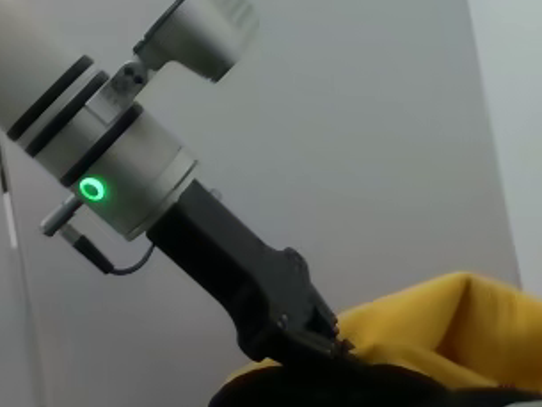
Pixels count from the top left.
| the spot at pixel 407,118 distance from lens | 0.877 meters |
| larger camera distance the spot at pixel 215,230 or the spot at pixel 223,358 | the spot at pixel 223,358 |
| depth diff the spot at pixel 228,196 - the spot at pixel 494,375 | 0.219 meters |
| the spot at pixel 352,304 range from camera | 0.853 meters |
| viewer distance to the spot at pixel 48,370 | 0.782 meters |
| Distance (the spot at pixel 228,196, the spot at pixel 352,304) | 0.131 meters |
